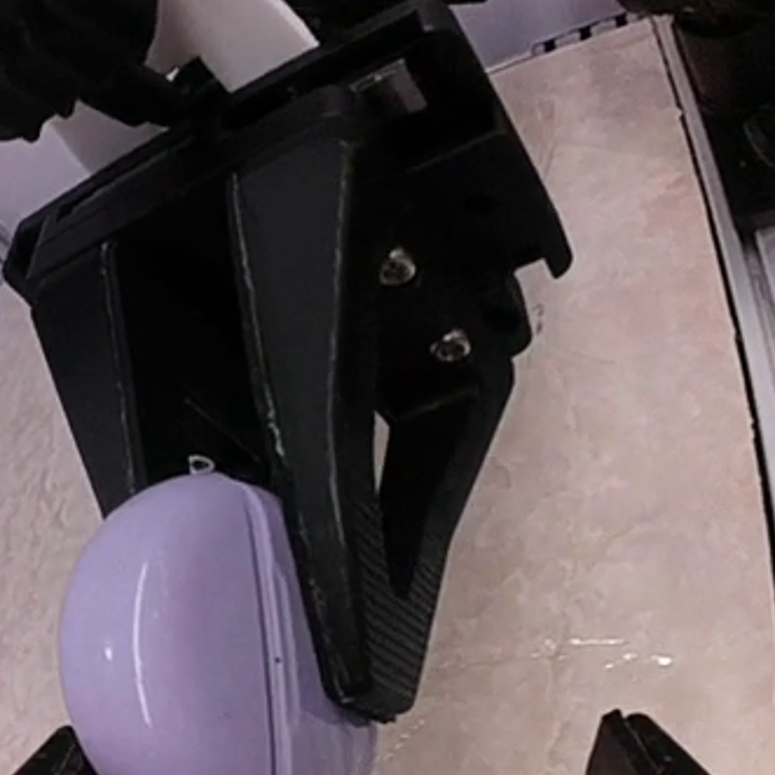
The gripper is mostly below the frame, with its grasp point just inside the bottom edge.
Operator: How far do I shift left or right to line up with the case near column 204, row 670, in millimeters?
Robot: 17 mm left.
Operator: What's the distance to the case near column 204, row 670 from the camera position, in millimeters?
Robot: 87 mm.
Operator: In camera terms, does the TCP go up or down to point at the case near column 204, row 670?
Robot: Up.
